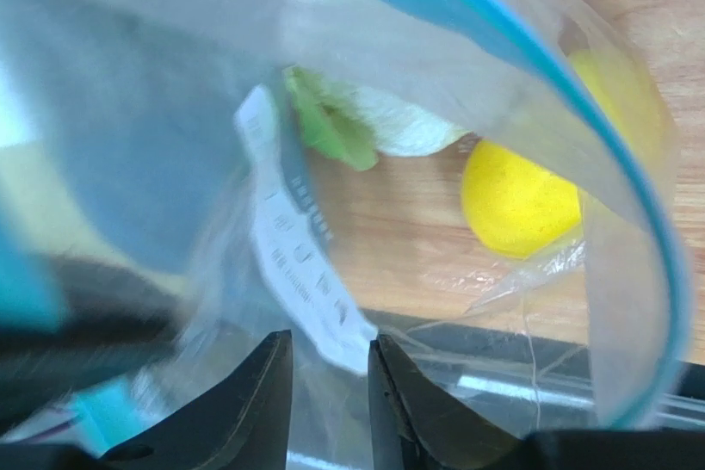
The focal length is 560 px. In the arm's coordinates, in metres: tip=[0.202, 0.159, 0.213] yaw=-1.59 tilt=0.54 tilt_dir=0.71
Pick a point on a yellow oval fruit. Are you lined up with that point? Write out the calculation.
Yellow oval fruit: pixel (522, 208)
Going straight down, the gripper lands at: (462, 156)
Gap right in the image ≈ 0.038 m
Gap up in the image ≈ -0.005 m
Image right, in the arm's axes = (cos(yaw), sin(yaw)) = (cos(-1.59), sin(-1.59)) = (-0.019, -1.000)
Image up, in the arm's axes = (-sin(yaw), cos(yaw)) = (1.000, -0.019)
Move = gap right * image right + gap up * image up = 0.038 * (-0.019, -1.000) + (-0.005) * (1.000, -0.019) = (-0.006, -0.038) m
Goal = tip + move = (0.202, 0.159) + (-0.006, -0.038) = (0.196, 0.121) m
Length of the move = sqrt((-0.006)^2 + (-0.038)^2) = 0.038 m
Lined up (within 0.02 m)? 0.038 >= 0.02, so no
